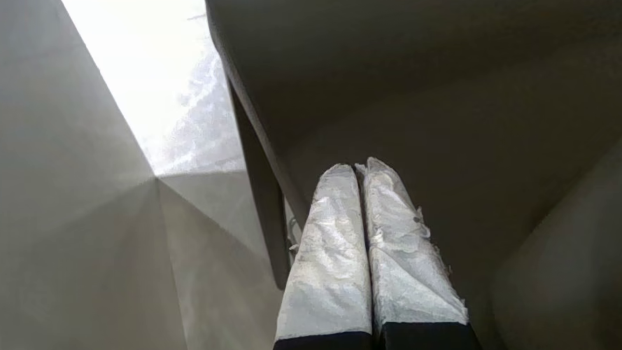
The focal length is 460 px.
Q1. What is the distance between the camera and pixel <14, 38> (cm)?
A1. approx. 46.8cm

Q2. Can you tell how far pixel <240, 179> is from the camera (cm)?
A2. approx. 102.0cm

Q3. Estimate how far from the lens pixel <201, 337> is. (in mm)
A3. approx. 791mm

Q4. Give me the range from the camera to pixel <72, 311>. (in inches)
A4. approx. 16.0in

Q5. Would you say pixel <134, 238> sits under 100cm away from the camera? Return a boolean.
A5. true

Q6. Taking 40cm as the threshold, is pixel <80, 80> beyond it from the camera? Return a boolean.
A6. true

